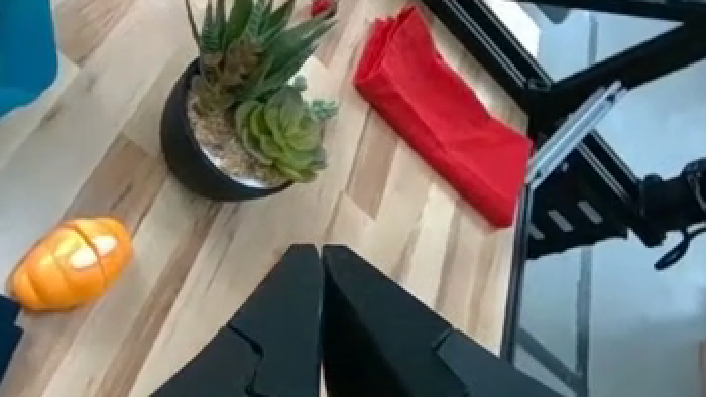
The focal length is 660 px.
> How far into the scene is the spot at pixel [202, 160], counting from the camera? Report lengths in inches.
Approx. 15.4 in
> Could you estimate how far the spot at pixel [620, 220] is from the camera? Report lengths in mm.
Approx. 945 mm
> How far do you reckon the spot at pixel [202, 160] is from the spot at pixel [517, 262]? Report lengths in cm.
Approx. 42.7 cm
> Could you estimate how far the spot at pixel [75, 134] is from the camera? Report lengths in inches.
Approx. 15.3 in
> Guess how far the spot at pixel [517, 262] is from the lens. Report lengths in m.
Approx. 0.716 m
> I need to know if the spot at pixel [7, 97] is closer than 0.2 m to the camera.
Nope
